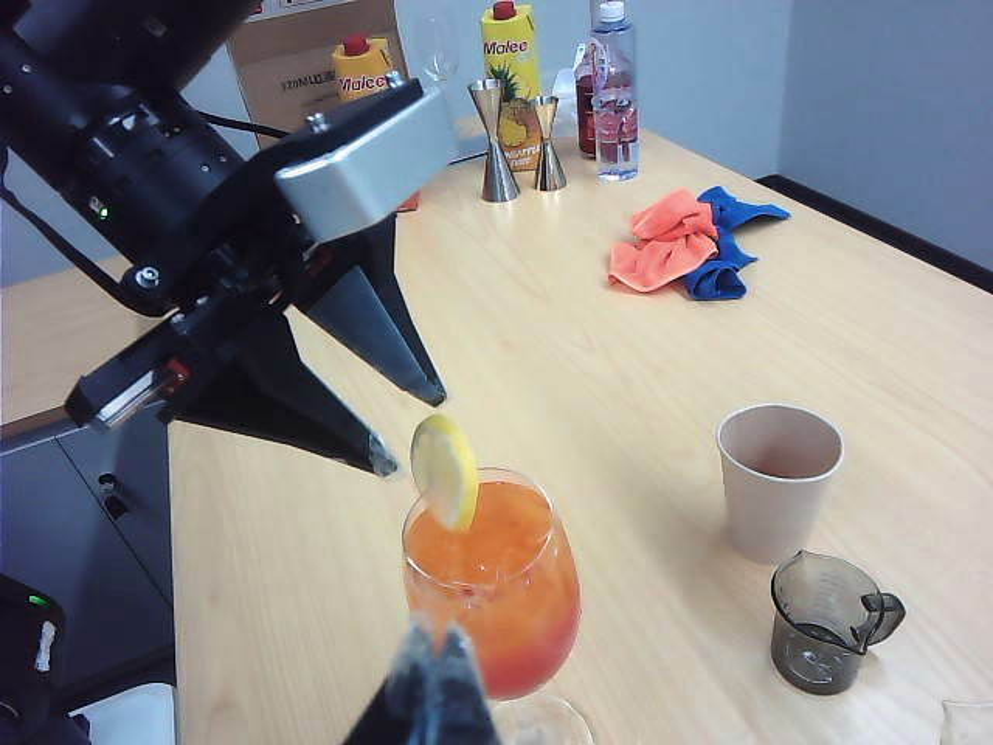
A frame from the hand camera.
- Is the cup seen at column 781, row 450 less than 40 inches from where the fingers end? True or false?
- true
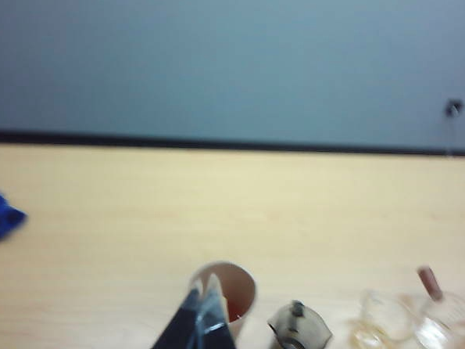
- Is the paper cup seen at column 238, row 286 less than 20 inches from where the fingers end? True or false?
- true
